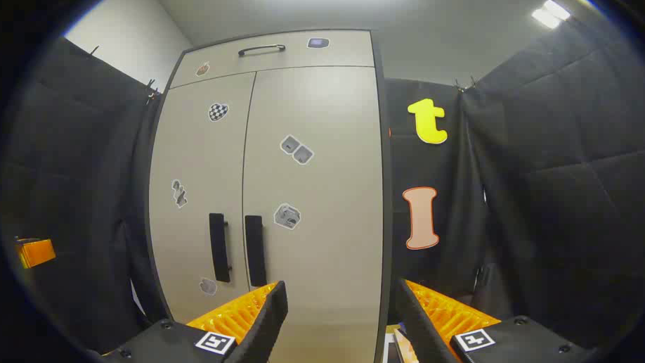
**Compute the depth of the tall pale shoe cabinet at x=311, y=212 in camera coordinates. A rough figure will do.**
About 15 in from the camera.

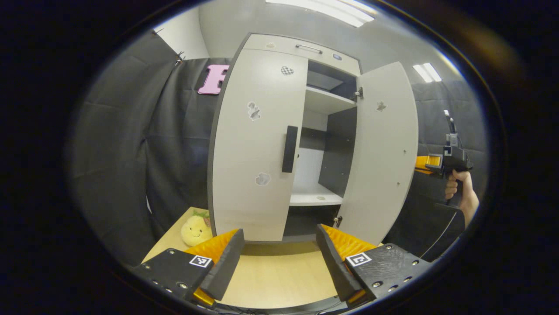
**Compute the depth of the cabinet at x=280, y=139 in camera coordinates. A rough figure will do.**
About 18 in from the camera.

